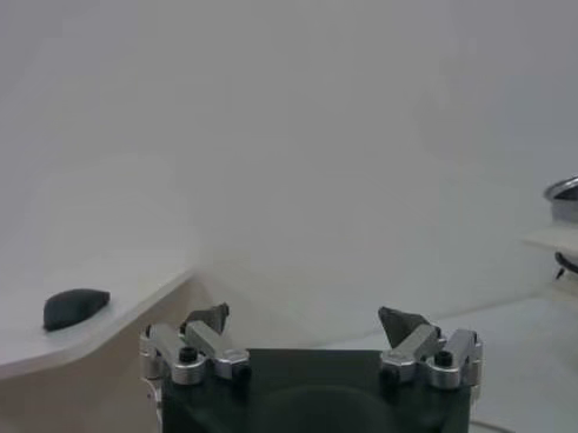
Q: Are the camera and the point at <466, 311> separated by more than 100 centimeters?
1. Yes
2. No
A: 2. No
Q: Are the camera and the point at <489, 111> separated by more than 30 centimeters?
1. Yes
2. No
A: 1. Yes
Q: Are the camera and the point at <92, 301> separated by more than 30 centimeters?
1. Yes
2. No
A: 1. Yes
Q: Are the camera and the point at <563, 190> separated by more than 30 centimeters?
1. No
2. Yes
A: 2. Yes
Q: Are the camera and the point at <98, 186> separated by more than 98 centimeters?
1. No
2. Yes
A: 1. No
